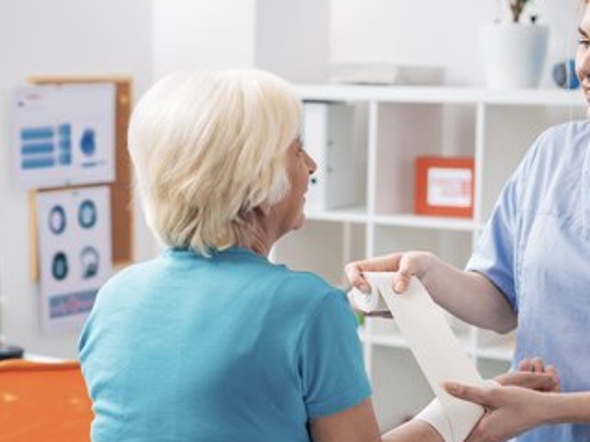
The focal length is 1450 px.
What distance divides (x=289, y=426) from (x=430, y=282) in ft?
2.05

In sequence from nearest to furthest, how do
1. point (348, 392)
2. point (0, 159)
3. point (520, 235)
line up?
point (348, 392)
point (520, 235)
point (0, 159)

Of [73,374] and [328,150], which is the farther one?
[328,150]

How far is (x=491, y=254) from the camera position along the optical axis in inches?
89.1

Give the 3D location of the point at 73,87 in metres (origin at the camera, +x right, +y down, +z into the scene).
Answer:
(-0.61, -0.37, 4.01)

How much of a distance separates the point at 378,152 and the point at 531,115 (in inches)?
16.6

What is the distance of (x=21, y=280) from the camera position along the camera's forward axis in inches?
154

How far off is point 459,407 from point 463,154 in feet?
7.66

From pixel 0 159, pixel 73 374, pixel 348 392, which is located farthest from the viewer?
pixel 0 159

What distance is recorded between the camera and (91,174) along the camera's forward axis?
4096mm

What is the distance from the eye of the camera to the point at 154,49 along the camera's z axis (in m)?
4.31

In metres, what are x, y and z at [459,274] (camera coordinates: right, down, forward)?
(0.25, 0.08, 2.24)

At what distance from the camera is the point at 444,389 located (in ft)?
6.27

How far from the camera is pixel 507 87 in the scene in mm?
3797

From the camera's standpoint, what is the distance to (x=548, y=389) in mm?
2022

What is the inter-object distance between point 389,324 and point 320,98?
65 centimetres

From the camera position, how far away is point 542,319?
6.86ft

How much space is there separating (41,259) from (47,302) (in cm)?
12

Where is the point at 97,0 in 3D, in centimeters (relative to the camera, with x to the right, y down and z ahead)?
(-56, -62, 410)

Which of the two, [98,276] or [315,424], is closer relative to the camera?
[315,424]

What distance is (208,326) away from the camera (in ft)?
5.33

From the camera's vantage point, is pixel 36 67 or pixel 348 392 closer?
pixel 348 392

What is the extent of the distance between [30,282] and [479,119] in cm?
128
